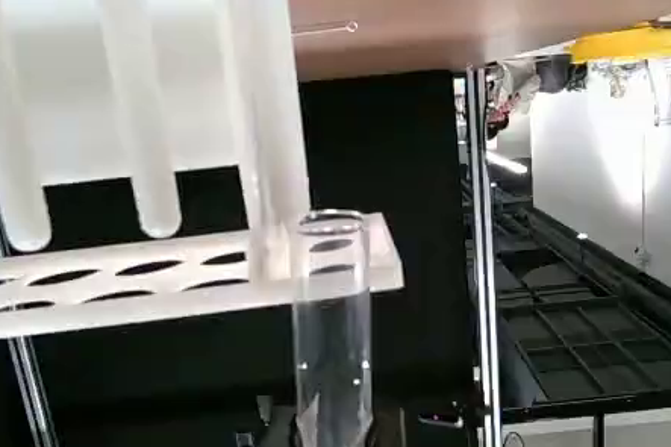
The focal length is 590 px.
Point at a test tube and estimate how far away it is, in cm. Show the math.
Location: (330, 249)
Edge pixels: (297, 406), (369, 405)
Apparent size = sqrt((369 - 297)**2 + (406 - 405)**2) = 72 px
Physical size ~ 1.7 cm
Distance = focal length * physical size / apparent size = 590 * 1.7 / 72 = 13.9 cm
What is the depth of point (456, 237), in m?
1.440
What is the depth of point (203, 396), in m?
1.515
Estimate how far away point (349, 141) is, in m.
1.383
